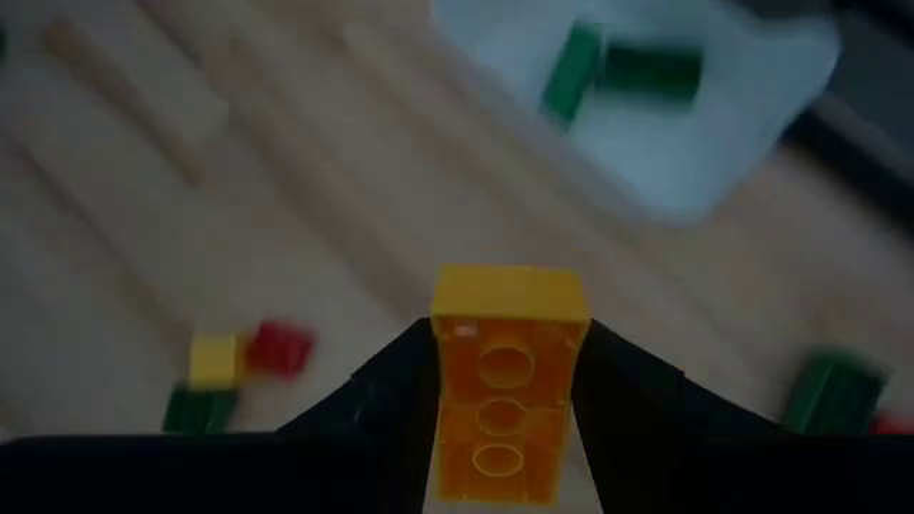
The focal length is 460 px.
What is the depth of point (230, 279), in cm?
32.9
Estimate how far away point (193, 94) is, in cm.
35.4
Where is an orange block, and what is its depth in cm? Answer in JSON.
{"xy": [509, 337], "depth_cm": 9.9}
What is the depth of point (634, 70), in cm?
30.7
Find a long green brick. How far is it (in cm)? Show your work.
Location: (576, 69)
Opposite edges: (556, 66), (591, 81)
Size in pixels = √((591 - 556)² + (81 - 66)²) = 38 px
Physical size ≈ 2.6 cm
Depth = focal length · physical size / size in pixels = 460 · 2.6 / 38 = 31.5 cm
